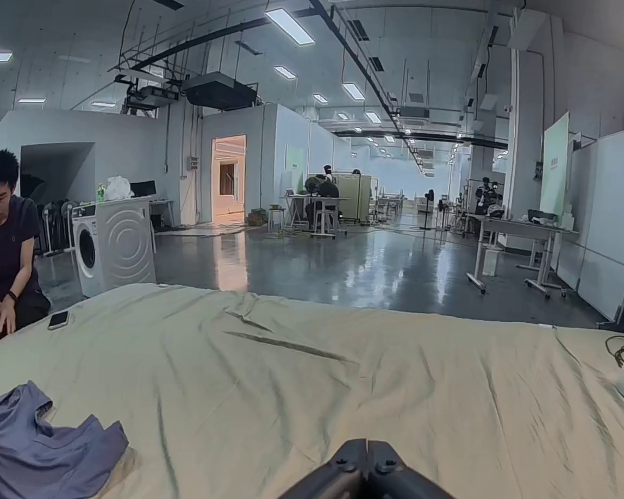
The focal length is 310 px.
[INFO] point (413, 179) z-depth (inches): 265.1
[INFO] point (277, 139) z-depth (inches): 285.3
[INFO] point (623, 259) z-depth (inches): 66.5
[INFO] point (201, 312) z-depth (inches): 34.6
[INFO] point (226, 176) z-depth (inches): 315.2
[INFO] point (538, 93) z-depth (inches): 173.0
